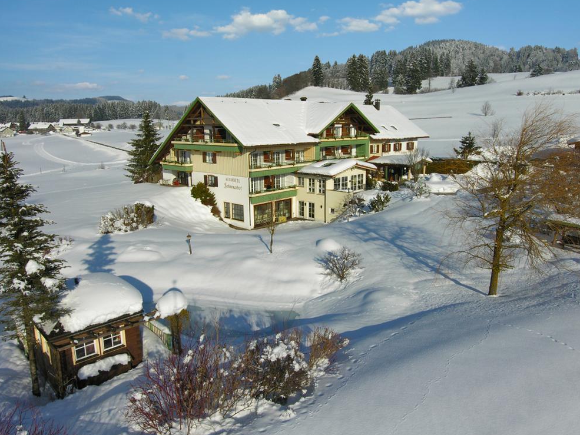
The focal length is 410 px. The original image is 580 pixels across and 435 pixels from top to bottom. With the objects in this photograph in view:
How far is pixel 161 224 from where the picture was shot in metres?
30.3

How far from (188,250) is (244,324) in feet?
26.8

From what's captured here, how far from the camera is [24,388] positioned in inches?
570

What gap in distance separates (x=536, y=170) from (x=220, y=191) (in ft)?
84.1

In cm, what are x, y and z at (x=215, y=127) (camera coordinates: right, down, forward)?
(-652, -791, 3581)

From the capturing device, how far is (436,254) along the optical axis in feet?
76.1

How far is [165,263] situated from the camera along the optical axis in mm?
23601

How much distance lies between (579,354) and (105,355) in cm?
1521

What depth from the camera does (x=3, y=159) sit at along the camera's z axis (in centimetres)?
1328

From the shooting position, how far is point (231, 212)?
35.3m

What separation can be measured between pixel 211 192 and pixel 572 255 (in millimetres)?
26813

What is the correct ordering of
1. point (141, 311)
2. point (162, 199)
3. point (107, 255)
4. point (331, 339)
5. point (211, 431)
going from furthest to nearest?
point (162, 199), point (107, 255), point (141, 311), point (331, 339), point (211, 431)

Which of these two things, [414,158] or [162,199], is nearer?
[162,199]

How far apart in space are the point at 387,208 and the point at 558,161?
17006 mm

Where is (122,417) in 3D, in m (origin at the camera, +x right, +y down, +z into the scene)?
(-4.49, 5.36, 10.97)

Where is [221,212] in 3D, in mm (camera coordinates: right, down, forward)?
(-6025, -419, 35972)

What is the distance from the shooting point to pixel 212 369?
405 inches

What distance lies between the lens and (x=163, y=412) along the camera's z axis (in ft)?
31.9

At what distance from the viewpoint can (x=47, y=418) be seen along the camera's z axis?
11595 mm

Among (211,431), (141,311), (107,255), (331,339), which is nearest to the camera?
(211,431)

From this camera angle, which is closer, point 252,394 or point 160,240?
point 252,394

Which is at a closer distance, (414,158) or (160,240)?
(160,240)

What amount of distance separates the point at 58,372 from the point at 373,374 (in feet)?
34.2
